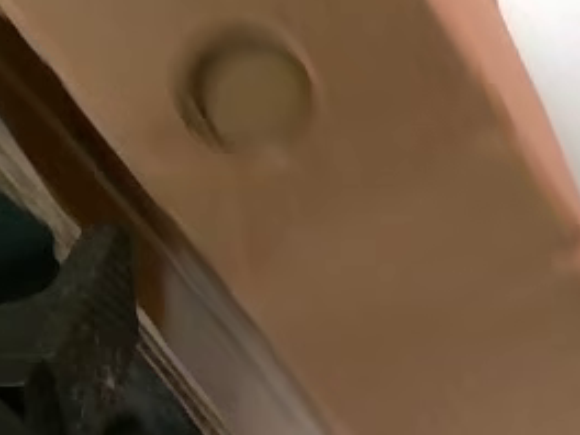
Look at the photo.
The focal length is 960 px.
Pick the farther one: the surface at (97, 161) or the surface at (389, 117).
The surface at (97, 161).

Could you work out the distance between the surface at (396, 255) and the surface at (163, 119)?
1.7 in.

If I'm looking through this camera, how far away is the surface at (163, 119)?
5.5 in.

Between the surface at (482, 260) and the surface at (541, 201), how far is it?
0.5 in.

